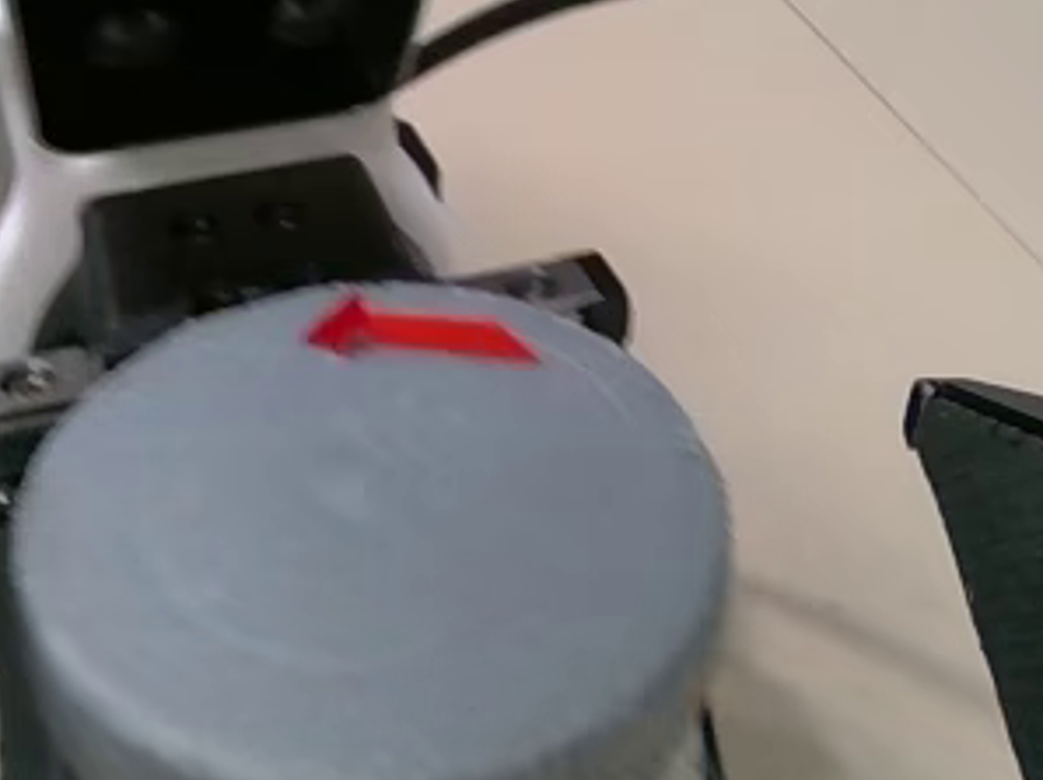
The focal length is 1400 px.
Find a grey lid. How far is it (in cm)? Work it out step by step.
Pixel: (376, 613)
Opposite edges: (15, 585), (722, 585)
Apparent span = 722 − 15 = 707 px
True span ≈ 4.3 cm
Depth = focal length × true span ÷ apparent span = 1400 × 4.3 ÷ 707 = 8.5 cm
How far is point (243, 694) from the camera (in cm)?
7.6
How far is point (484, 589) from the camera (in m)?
0.080
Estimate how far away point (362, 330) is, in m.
0.100
